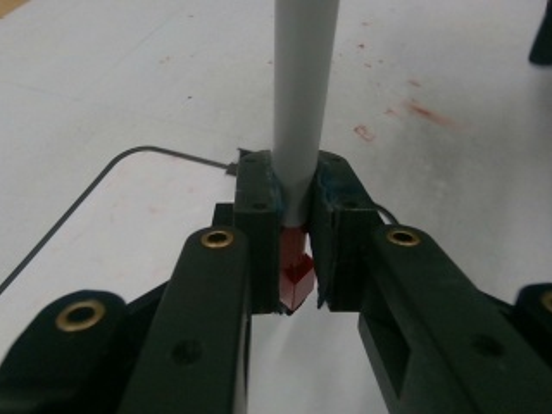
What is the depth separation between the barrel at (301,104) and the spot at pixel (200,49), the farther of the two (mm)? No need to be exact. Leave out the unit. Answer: 218
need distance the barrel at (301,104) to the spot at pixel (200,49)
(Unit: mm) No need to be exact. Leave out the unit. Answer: 250
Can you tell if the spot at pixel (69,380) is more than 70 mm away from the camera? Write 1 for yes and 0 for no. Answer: 0
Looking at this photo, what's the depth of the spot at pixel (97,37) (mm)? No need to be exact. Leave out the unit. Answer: 314
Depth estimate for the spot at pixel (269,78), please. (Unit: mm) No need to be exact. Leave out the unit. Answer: 269
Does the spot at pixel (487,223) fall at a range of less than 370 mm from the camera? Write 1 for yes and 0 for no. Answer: 1
